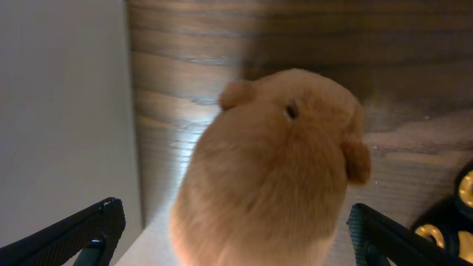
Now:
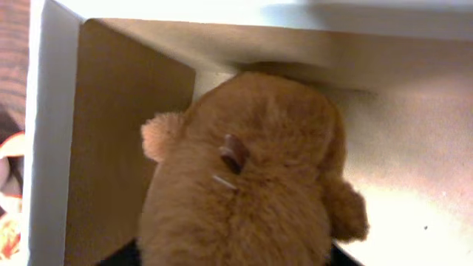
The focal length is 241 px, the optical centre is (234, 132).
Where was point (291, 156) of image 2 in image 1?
moved
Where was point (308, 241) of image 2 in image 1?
on the gripper
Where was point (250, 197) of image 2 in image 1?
moved
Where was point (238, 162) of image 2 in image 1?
moved
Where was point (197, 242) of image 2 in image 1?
moved
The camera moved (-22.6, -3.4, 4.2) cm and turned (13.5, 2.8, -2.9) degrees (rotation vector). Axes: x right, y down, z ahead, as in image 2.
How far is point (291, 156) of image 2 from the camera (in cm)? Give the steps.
Match in image 1: it moved, so can't triangulate
Depth ≈ 7.1 cm
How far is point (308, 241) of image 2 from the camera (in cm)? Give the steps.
Match in image 1: it moves with the camera, so can't triangulate
Depth ≈ 6.3 cm
